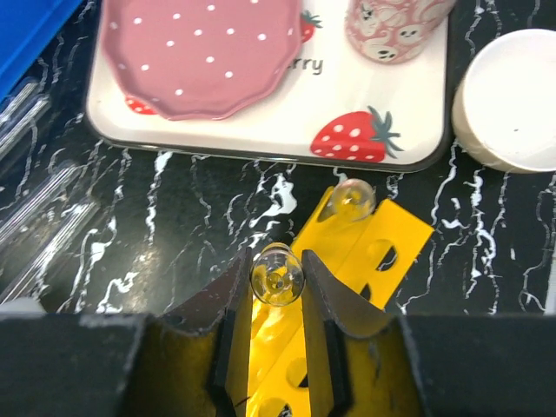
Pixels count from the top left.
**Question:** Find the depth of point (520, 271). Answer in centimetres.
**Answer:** Depth: 31.3 centimetres.

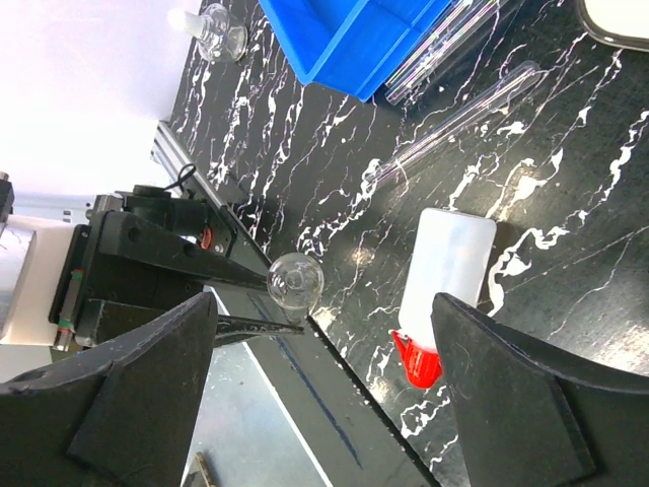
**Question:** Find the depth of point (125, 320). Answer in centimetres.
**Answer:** Depth: 19.2 centimetres.

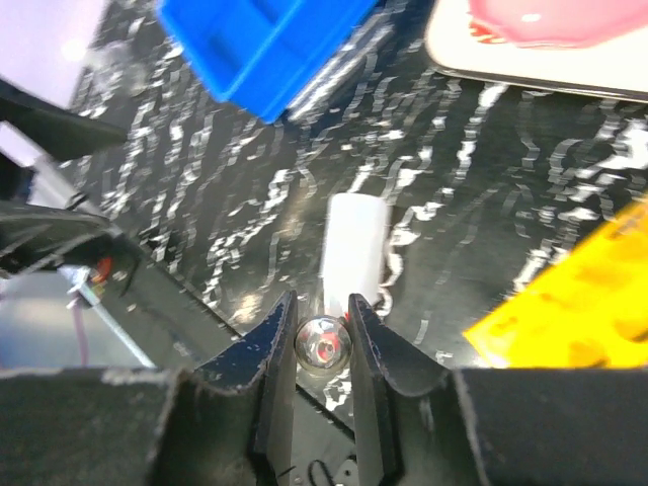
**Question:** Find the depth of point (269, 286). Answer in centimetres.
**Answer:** Depth: 47.7 centimetres.

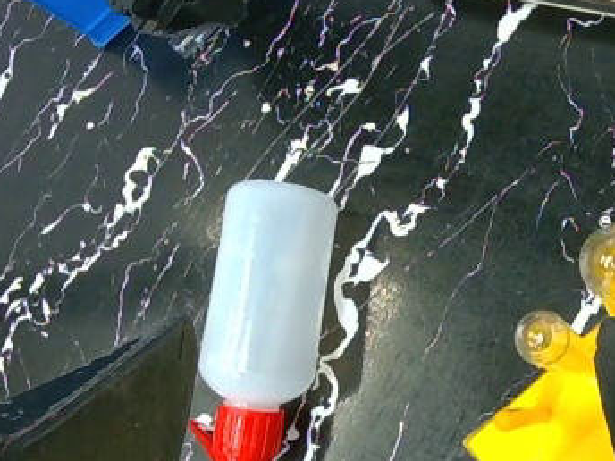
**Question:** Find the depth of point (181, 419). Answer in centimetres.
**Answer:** Depth: 14.3 centimetres.

